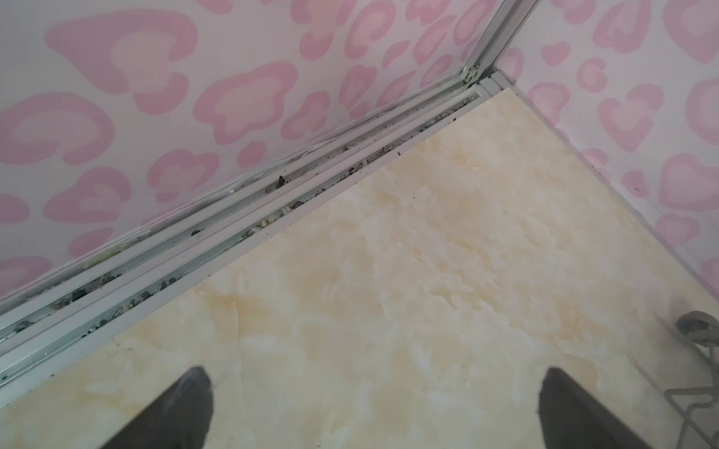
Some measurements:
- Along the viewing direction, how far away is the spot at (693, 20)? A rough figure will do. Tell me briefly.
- Looks like 33 cm.
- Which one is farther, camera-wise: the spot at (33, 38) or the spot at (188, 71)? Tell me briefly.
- The spot at (188, 71), I'd say.
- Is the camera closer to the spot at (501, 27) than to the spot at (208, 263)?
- No.
